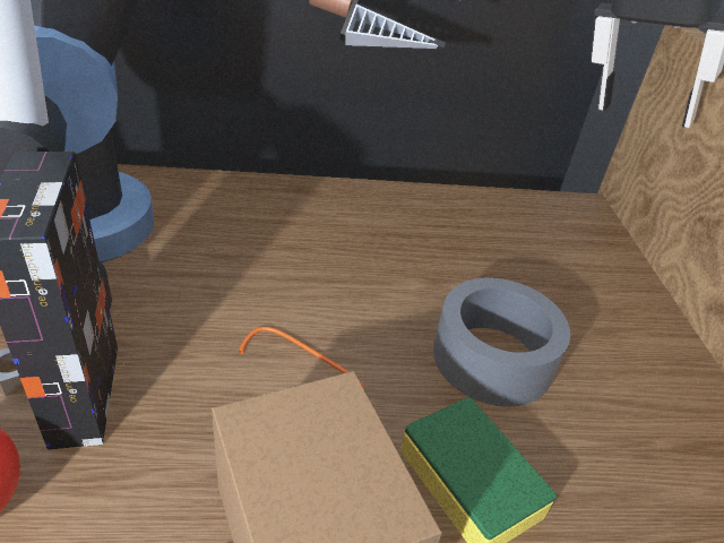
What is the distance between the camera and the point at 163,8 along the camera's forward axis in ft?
2.46

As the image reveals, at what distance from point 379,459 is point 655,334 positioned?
1.184 feet

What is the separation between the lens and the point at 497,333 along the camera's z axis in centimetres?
55.0

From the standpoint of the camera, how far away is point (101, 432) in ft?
1.37

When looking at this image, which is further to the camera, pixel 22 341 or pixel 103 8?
pixel 103 8

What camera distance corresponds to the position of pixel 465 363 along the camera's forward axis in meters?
0.47

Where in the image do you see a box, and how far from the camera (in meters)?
[54, 299], 0.334 meters

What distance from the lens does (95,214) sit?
56.4 cm

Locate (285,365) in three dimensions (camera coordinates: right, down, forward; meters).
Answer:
(-0.063, 0.077, 0.494)

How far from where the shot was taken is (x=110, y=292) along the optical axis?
0.52m

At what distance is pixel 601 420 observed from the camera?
0.48 meters

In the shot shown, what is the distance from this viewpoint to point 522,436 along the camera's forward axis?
46.3 centimetres

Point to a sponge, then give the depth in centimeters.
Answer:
(476,474), 39.8 centimeters

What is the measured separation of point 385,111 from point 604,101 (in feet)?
1.11

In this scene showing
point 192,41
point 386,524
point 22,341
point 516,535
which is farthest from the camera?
point 192,41

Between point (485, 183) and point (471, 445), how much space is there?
58.9cm

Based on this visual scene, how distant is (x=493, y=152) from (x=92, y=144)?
583 mm

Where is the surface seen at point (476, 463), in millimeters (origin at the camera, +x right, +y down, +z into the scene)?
(77, 129, 404)
